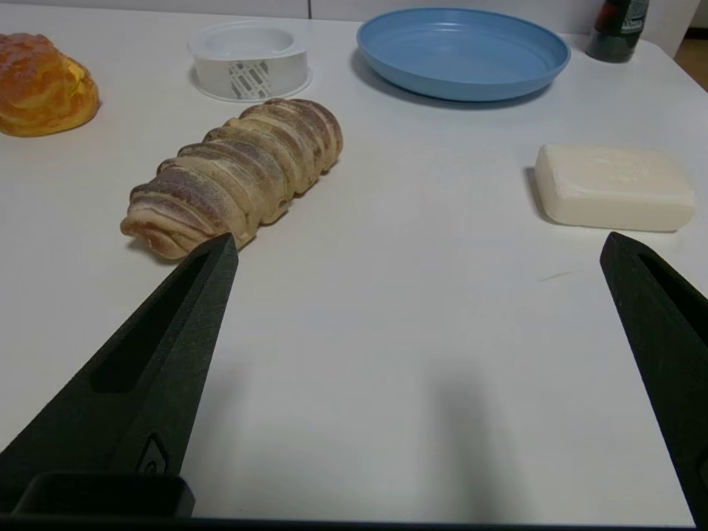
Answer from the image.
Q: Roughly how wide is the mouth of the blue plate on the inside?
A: 7.3in
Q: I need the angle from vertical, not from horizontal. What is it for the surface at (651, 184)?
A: 85 degrees
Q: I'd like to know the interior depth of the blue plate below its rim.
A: 0.9in
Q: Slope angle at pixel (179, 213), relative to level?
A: 35 degrees
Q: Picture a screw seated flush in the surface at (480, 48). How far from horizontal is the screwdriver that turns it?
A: 81 degrees
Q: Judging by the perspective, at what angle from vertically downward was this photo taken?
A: 46 degrees
